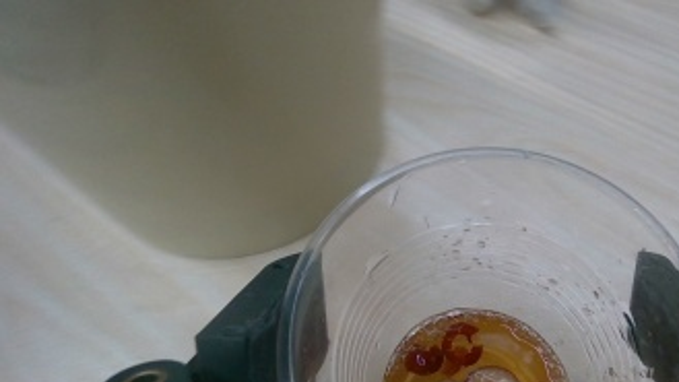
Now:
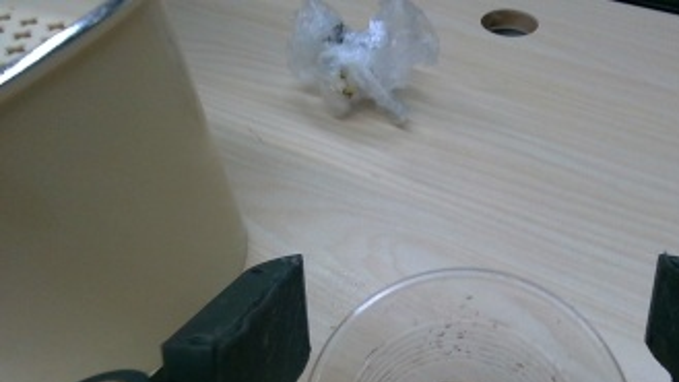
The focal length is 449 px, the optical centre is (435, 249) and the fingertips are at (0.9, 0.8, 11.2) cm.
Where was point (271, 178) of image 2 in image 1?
[405, 68]
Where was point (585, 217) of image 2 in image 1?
out of view
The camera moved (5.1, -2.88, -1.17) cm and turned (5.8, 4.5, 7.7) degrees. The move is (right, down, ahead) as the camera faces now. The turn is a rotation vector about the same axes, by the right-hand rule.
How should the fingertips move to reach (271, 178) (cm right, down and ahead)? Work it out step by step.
Match in image 1: (405, 68)
Lens distortion: small
With the camera's turn undone = (405, 68) rotated by (-5.8, -4.5, -7.7) degrees = (351, 125)
Disparity in x = 351 - 271 = 80 px
Pixels from centre = 351 - 435 = -84 px
Depth = (focal length * move right - pixels from centre * move ahead) / disparity = (449 * 5.1 - (-84) * (-1.17)) / 80 = (2289.9 - 98.28) / 80 = 2191.62 / 80 = 27.4 cm
Right of the camera = (x - centre x) * depth / focal length = (271 - 435) * 27.4 / 449 = -10.0 cm
Down from the camera = (y - centre y) * depth / focal length = (178 - 249) * 27.4 / 449 = -4.3 cm
Offset = (right, down, depth) - fingertips = (-10.0, -4.3, 27.4) - (0.9, 0.8, 11.2) = (-10.9, -5.1, 16.2) cm
Between the fingers? no
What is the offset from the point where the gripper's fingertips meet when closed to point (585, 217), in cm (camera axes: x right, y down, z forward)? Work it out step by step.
Match in image 1: out of view, so can't triangulate
Estimated depth ~ 25.3 cm
Right of the camera = (x - centre x) * depth / focal length = (585 - 435) * 25.3 / 449 = 8.5 cm
Down from the camera = (y - centre y) * depth / focal length = (217 - 249) * 25.3 / 449 = -1.8 cm
Offset = (right, down, depth) - fingertips = (8.5, -1.8, 25.3) - (0.9, 0.8, 11.2) = (7.6, -2.6, 14.1) cm
Between the fingers? no
